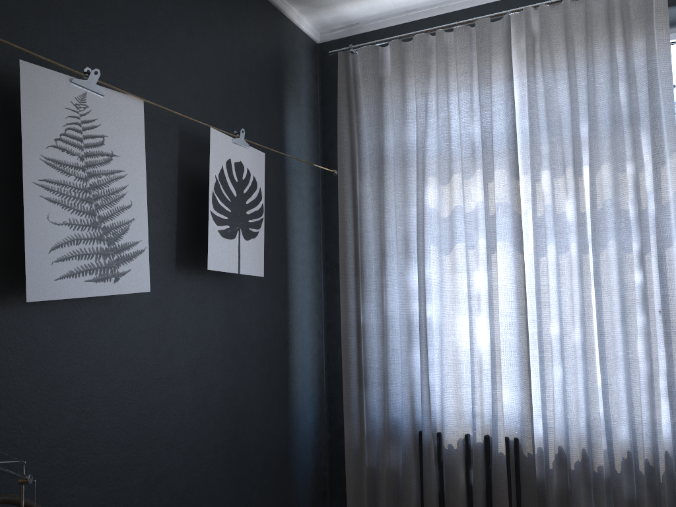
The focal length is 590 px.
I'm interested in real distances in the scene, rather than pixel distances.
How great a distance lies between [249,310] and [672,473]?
1.94 m

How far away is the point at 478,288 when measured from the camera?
2.86 m

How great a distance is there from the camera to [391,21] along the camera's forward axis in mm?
3285

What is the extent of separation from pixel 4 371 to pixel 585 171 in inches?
94.6

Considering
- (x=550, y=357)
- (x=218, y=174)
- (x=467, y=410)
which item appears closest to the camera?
(x=218, y=174)

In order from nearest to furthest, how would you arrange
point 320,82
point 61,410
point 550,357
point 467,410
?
point 61,410 → point 550,357 → point 467,410 → point 320,82

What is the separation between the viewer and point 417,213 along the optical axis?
2.97 m

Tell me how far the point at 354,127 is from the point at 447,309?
1100 millimetres

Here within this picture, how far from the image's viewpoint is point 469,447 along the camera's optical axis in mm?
2822

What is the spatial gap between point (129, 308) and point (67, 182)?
0.51m

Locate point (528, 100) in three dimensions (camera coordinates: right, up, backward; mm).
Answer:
(892, 759, -2740)

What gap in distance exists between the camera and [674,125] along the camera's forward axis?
99.9 inches

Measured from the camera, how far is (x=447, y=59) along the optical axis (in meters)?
3.00

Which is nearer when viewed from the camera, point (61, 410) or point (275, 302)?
point (61, 410)

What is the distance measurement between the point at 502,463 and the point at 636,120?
1643 mm

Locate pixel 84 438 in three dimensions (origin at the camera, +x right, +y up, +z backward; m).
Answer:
(-0.79, -0.55, -1.82)

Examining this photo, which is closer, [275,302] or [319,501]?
[275,302]

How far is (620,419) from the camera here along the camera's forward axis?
8.30ft

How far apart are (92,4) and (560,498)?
272 centimetres

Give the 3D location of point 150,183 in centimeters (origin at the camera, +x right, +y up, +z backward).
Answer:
(-69, 29, -215)

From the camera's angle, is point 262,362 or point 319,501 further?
point 319,501

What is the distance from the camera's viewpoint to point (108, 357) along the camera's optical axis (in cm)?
193

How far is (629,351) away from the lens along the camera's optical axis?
2.50 metres
